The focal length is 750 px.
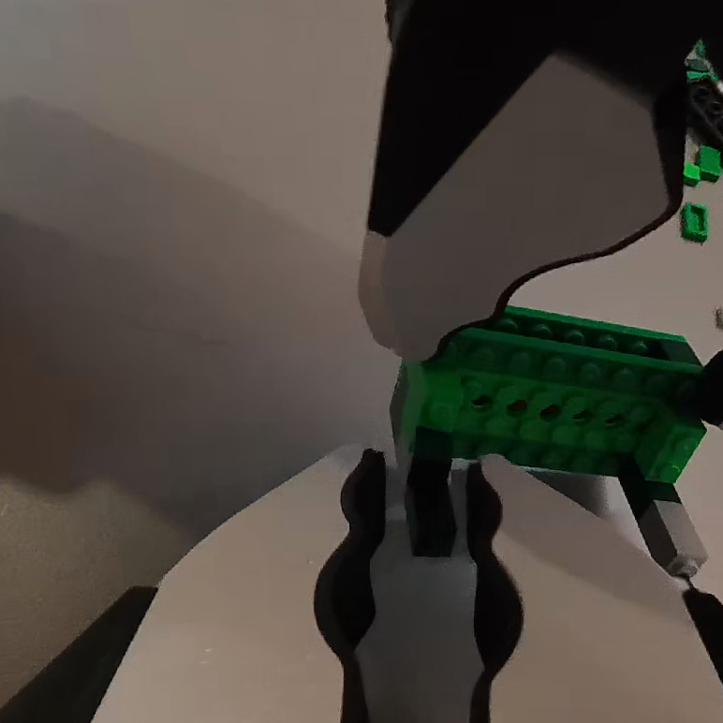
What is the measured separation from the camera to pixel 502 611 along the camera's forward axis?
9.1 cm

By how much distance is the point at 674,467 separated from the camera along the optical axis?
0.16m

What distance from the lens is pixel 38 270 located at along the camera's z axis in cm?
22.3

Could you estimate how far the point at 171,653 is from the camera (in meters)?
0.08

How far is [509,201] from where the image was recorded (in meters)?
0.10

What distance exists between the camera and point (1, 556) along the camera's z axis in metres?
0.17

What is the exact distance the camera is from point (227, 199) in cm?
25.1

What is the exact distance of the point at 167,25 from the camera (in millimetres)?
308
